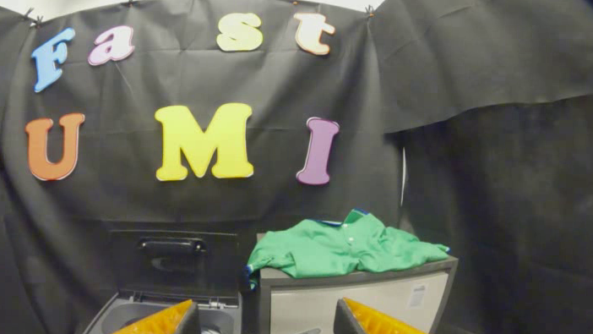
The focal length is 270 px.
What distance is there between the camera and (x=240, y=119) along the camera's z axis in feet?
3.224

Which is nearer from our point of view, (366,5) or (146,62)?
(146,62)

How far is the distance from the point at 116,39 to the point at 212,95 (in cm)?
61.3

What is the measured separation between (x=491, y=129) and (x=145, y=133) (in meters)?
1.142

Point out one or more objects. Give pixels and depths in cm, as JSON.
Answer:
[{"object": "green polo shirt", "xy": [346, 247], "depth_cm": 52.5}]

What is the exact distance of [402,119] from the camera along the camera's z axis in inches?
39.04

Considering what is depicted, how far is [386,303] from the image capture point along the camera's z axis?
426 mm

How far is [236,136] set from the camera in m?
0.976

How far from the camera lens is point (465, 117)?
722mm

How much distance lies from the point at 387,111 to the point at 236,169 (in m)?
0.680

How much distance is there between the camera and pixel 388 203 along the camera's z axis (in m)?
1.122

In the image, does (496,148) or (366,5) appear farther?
(366,5)

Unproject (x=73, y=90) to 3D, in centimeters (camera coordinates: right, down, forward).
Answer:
(-94.4, -43.2, 83.4)

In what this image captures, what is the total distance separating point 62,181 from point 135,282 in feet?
2.065

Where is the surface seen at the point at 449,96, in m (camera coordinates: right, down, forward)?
(0.469, -0.258, 0.708)

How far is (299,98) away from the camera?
1.061 meters

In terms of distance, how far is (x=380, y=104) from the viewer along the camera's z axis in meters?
1.149
